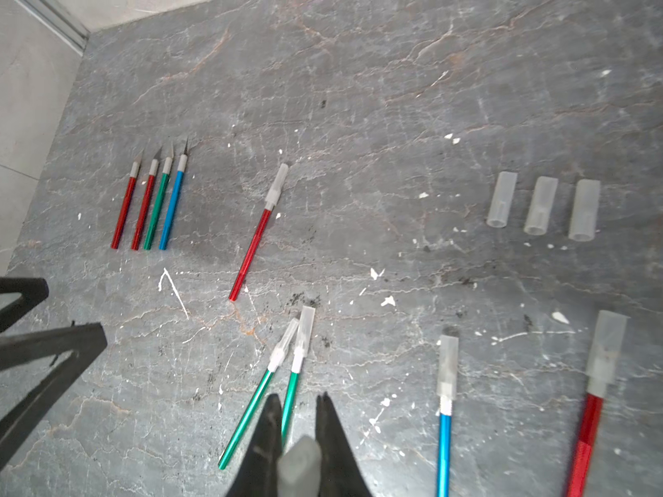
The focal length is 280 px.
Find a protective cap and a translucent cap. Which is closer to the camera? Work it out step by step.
Protective cap: pixel (610, 326), depth ≈ 17.4 cm
Translucent cap: pixel (450, 344), depth ≈ 20.3 cm
Compare the depths: 17.4 < 20.3
Closer to the camera: protective cap
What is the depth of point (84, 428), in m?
0.323
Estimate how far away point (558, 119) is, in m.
0.215
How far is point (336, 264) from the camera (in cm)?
25.5
